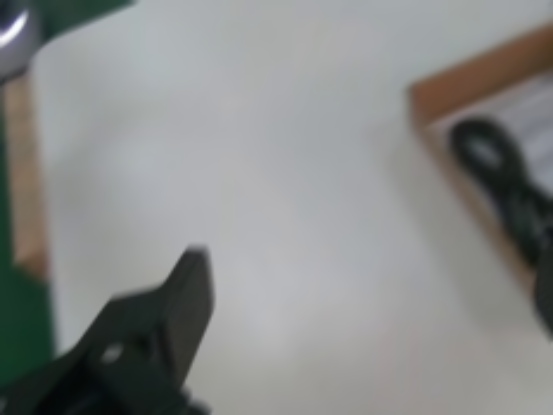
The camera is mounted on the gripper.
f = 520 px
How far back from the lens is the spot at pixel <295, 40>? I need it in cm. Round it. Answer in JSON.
{"value_cm": 61}
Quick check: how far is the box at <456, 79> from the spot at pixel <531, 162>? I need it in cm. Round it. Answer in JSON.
{"value_cm": 10}
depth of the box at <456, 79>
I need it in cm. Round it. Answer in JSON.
{"value_cm": 46}
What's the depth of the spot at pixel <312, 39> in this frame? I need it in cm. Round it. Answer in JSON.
{"value_cm": 60}
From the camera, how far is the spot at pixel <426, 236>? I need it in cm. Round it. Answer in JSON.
{"value_cm": 43}
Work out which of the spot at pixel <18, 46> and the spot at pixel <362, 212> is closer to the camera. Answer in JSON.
{"value": "spot at pixel <362, 212>"}
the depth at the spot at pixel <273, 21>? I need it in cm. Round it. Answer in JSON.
{"value_cm": 64}
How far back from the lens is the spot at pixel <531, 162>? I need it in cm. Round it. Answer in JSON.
{"value_cm": 43}
